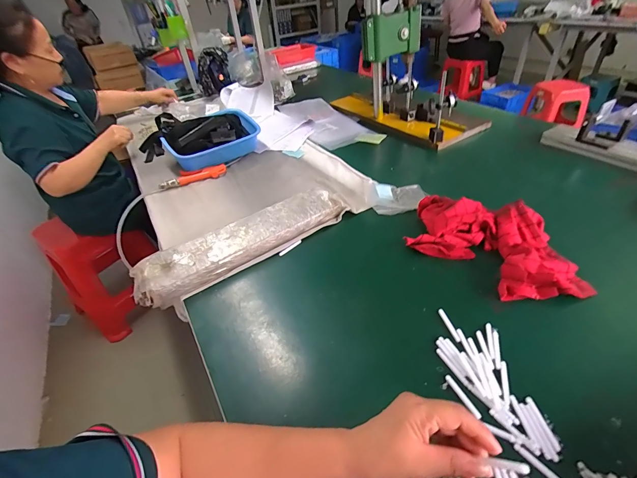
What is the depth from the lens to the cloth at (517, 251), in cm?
59.6
